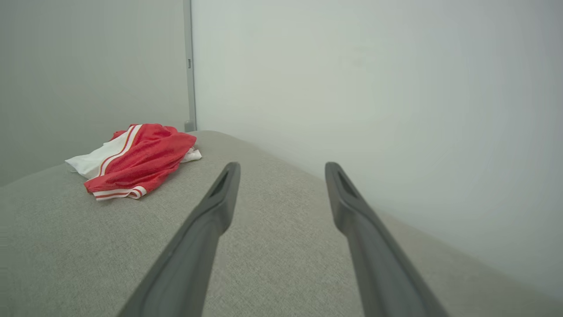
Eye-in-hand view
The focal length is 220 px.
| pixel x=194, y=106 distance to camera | 1015 mm |
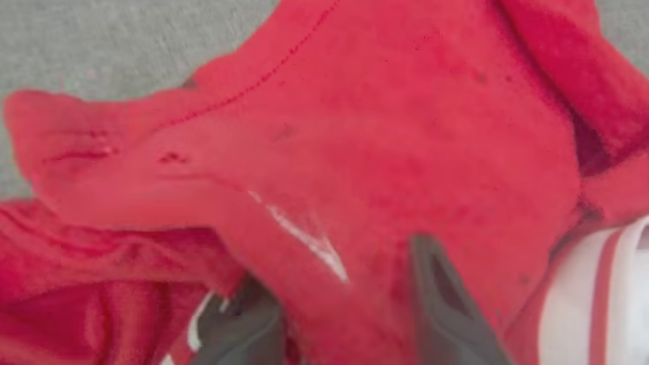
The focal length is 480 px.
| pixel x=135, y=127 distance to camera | 133 mm |
